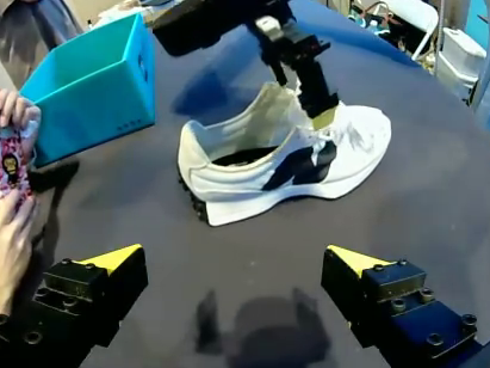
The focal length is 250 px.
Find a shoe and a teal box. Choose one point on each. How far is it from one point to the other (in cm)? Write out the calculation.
Shoe: pixel (274, 135), depth ≈ 31.0 cm
Teal box: pixel (91, 87), depth ≈ 35.5 cm
Gap in the image plane ≈ 29.8 cm
Depth gap = 35.5 − 31.0 = 4.5 cm
Total distance = √(gap in the image plane² + depth gap²) = √(29.8² + 4.5²) = 30.1 cm
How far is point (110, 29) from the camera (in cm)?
59.6
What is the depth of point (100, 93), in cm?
36.9
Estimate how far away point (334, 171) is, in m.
0.28
